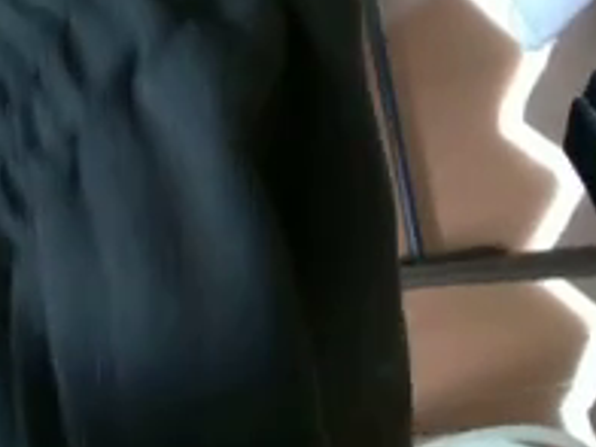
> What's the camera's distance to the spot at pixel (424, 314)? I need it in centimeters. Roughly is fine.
I'd say 127 centimeters.
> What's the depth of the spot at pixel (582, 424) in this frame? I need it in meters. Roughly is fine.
Looks like 1.30 meters.
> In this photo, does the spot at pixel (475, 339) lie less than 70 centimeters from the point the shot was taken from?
nope
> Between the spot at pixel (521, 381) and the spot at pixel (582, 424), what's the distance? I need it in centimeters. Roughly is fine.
approx 9 centimeters
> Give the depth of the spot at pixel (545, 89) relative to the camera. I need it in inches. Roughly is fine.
Somewhere near 48 inches.
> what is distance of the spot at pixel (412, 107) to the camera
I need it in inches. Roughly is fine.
It's roughly 50 inches from the lens.
